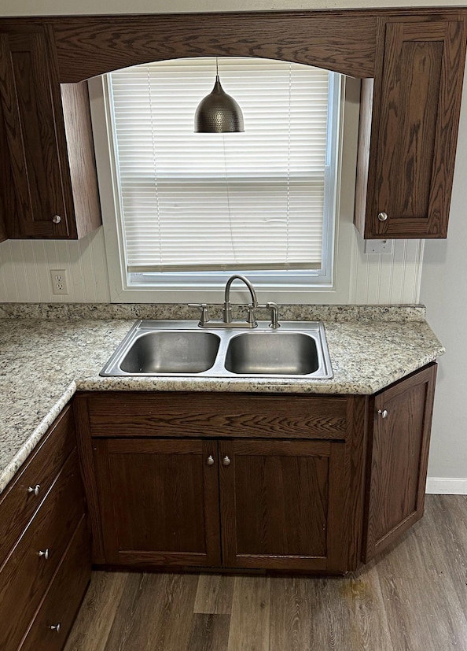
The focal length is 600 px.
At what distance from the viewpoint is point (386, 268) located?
258 cm

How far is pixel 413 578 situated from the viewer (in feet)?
7.94

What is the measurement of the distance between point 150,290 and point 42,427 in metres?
1.02

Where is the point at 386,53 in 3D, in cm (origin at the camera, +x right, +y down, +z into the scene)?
(51, -91, 202)

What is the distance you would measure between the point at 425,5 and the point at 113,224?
4.72 feet

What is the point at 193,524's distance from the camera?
7.58 ft

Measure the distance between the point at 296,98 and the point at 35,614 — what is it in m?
2.05

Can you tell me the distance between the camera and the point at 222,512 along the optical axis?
2277 millimetres

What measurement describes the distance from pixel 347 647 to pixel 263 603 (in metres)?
0.35

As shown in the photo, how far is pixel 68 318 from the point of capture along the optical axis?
2.71 m

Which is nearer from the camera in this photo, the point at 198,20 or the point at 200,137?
the point at 198,20

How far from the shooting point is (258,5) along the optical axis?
1991 mm

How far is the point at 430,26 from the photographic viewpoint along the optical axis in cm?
197

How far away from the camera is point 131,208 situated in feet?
8.64

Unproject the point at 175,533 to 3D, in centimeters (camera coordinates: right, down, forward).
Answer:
(-22, 80, 233)

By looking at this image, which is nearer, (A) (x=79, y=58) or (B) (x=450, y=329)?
(A) (x=79, y=58)

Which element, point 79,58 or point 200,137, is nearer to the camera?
point 79,58

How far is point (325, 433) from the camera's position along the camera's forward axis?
2.13 meters

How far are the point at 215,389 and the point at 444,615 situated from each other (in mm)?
1217

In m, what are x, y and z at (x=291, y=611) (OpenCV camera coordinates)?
(0.22, 1.07, 2.27)

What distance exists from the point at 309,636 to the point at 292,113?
198 centimetres
